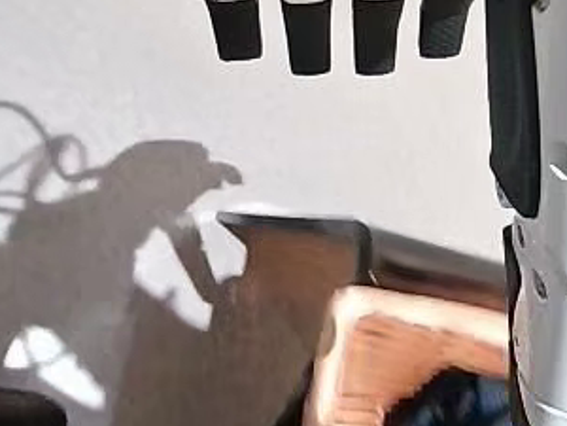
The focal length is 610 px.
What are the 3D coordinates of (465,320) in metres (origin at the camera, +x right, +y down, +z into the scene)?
(0.081, 0.047, 0.274)

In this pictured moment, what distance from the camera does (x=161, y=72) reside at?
0.584 meters

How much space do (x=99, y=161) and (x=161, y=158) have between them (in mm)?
54

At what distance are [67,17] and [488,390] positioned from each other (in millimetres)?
483

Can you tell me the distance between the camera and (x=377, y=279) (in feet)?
0.882

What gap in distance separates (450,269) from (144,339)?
323 mm

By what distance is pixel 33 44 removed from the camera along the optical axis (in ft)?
1.788

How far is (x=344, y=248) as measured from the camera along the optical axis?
0.958 feet

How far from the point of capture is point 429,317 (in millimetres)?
267

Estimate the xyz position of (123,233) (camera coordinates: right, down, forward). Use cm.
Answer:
(-13.6, 1.6, 55.0)

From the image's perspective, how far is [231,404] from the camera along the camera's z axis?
21.99 inches

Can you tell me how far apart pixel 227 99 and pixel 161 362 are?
244 millimetres

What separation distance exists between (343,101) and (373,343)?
418 mm

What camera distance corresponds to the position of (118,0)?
57.7cm

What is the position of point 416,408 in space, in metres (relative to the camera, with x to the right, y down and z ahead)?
(0.059, 0.084, 0.279)

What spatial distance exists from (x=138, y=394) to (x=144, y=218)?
0.142 metres

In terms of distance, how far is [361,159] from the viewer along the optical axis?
0.643 metres

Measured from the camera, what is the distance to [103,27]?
56.9 cm
